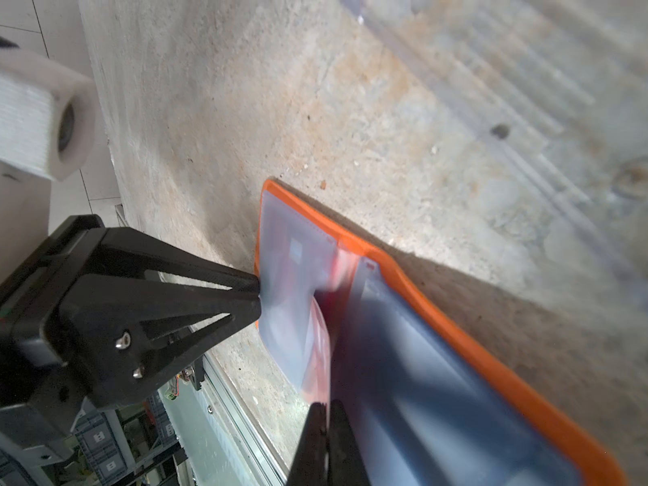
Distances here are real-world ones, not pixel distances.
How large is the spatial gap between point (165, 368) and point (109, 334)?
0.112 feet

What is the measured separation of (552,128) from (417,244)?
0.135ft

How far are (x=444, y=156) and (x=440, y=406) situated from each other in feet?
0.23

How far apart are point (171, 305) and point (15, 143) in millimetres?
70

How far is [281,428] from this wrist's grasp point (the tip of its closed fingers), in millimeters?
136

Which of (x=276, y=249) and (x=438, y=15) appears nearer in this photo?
(x=438, y=15)

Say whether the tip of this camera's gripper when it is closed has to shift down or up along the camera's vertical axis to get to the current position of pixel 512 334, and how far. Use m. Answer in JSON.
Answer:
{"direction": "up", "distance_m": 0.033}

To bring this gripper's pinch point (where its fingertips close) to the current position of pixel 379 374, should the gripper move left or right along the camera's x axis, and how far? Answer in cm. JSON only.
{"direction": "right", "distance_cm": 2.3}

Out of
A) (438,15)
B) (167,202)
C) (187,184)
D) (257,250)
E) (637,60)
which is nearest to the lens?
(637,60)

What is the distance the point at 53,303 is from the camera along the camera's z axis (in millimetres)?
102

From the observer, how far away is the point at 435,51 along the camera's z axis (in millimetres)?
74

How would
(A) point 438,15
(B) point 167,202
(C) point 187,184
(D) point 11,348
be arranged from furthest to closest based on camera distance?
(B) point 167,202, (C) point 187,184, (D) point 11,348, (A) point 438,15

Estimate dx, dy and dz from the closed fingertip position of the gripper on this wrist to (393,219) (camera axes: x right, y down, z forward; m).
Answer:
(0.025, -0.064, 0.002)

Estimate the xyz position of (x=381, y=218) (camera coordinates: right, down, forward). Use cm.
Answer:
(2.0, -0.7, 9.6)

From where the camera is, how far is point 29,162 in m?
0.09

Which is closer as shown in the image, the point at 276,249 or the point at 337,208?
the point at 337,208

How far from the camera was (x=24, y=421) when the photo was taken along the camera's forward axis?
95mm

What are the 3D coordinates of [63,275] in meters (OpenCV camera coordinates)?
(-0.111, 0.013, 0.115)

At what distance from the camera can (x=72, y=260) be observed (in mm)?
122

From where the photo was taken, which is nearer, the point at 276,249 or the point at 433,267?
the point at 433,267

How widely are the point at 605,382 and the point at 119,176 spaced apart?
22.83 inches

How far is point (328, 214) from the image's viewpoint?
4.53 inches

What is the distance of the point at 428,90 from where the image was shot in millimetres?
77

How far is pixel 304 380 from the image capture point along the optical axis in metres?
0.15

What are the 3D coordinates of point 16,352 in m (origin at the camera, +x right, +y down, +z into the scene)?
(-0.113, 0.037, 0.096)

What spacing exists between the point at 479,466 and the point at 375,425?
0.126ft

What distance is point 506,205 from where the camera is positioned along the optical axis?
6.9cm
